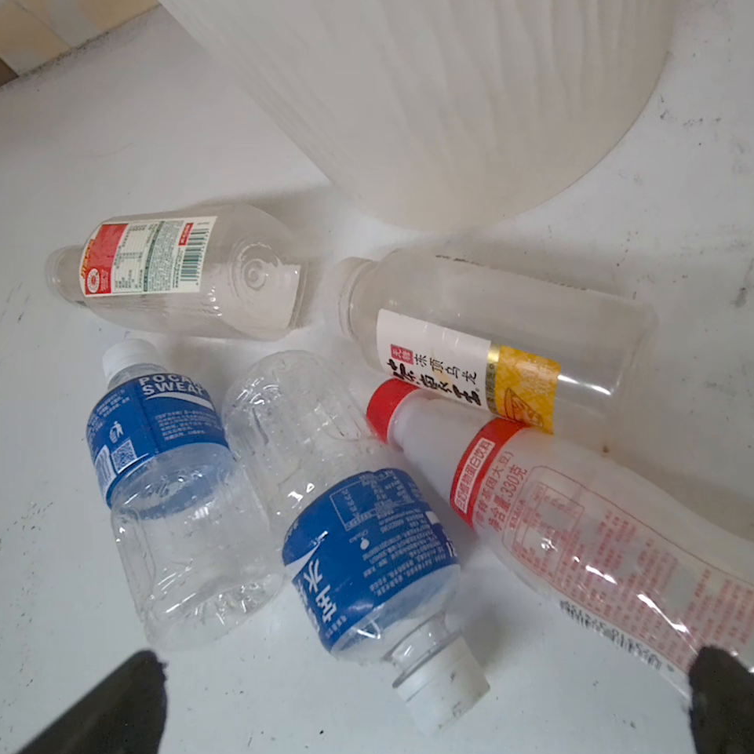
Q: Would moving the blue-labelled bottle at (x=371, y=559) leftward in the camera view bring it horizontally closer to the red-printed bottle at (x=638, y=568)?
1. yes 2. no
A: 2.
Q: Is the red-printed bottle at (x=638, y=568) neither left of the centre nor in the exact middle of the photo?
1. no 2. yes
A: 2.
